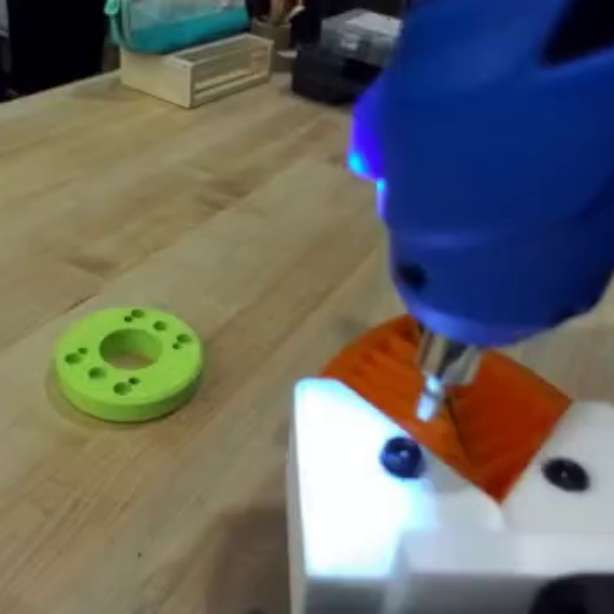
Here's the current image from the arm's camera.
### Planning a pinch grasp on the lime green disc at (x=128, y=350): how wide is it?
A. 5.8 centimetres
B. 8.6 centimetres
B. 8.6 centimetres

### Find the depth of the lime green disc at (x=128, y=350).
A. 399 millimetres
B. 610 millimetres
A. 399 millimetres

